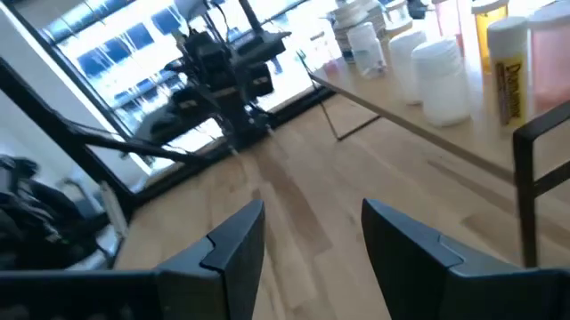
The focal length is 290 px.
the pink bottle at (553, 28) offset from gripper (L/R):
Right 15.1 centimetres
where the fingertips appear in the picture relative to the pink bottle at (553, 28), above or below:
Below
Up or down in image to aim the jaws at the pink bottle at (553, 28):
Up
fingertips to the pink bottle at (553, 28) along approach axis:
9.8 centimetres
